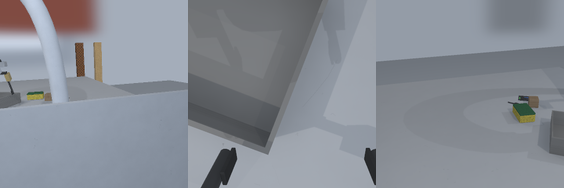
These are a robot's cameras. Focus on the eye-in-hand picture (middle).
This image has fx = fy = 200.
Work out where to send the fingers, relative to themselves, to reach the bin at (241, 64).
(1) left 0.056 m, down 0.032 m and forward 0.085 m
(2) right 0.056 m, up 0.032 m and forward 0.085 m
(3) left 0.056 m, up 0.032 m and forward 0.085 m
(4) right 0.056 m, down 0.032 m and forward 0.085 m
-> 3
